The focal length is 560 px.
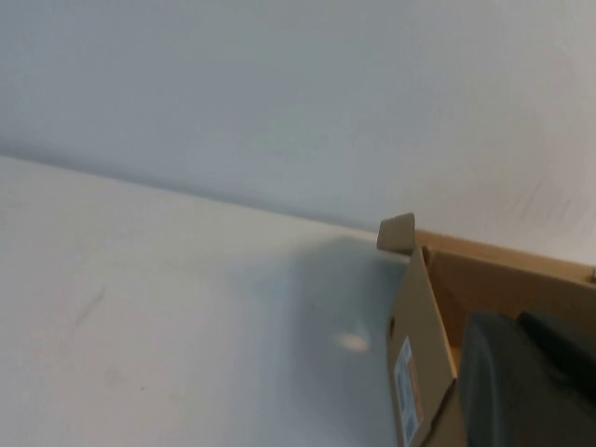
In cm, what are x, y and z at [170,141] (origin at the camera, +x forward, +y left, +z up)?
(81.8, 17.9, 13.7)

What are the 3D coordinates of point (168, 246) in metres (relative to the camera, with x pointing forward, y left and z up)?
(0.730, 0.164, -0.013)

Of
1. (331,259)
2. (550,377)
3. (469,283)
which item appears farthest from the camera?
(331,259)

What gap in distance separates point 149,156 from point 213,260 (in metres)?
0.21

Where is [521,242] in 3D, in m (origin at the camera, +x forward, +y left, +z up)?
(0.892, -0.356, -0.010)

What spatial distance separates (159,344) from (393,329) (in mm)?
255

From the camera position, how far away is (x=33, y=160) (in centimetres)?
84.9

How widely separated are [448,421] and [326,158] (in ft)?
1.55

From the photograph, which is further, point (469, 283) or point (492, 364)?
point (469, 283)

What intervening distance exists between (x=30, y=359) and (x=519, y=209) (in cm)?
68.9

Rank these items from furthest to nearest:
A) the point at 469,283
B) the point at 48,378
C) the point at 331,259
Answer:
1. the point at 331,259
2. the point at 469,283
3. the point at 48,378

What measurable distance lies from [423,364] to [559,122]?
1.521 feet

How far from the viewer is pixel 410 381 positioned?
523mm

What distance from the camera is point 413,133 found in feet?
2.62

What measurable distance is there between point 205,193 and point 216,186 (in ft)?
0.07

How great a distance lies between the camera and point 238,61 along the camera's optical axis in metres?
0.75

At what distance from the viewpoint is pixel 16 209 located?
0.73 meters

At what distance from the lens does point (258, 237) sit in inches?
31.42

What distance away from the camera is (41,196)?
76.5 cm

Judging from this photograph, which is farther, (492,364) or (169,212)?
(169,212)

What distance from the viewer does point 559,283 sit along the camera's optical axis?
0.62m

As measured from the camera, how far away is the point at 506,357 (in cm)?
9.1

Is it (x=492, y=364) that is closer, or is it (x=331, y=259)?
(x=492, y=364)
